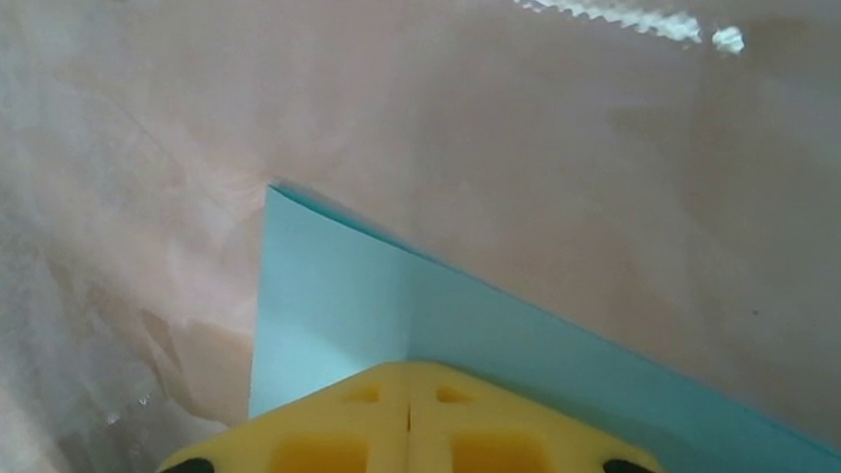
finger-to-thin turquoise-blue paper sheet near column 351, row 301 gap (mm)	17
